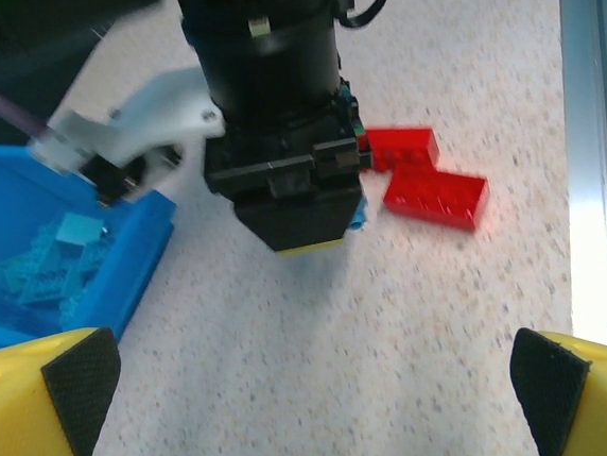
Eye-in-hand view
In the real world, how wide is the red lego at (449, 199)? It measures about 3.3 centimeters.
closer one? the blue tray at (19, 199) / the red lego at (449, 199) The closer one is the red lego.
